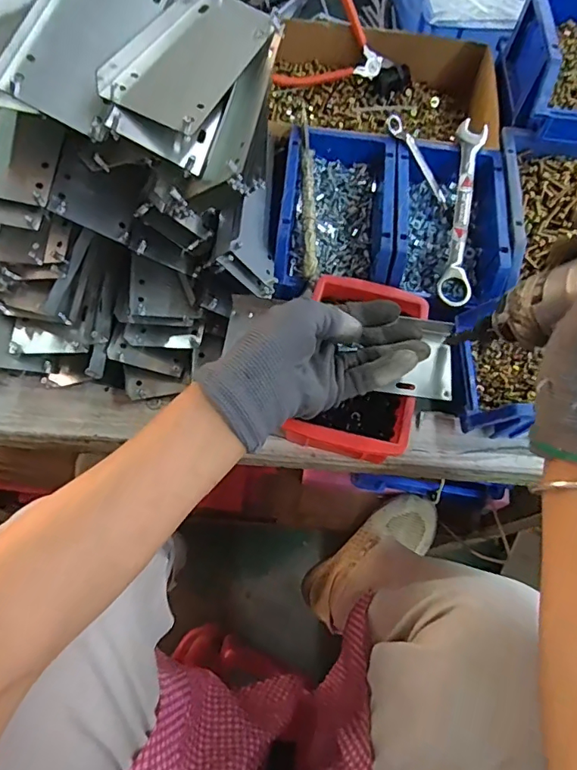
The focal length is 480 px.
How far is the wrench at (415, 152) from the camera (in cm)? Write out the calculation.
Edges: (388, 116), (446, 204)
True size parallel to the image plane ≈ 10.1 cm
Apparent size = sqrt((446 - 388)^2 + (204 - 116)^2) = 105 px
Distance from the camera = focal length * true size / apparent size = 480 * 10.1 / 105 = 46.2 cm
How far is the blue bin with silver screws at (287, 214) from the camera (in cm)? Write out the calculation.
Edges: (294, 127), (294, 296)
True size parallel to the image plane ≈ 15.9 cm
Apparent size = 296 - 127 = 169 px
Distance from the camera = focal length * true size / apparent size = 480 * 15.9 / 169 = 45.2 cm
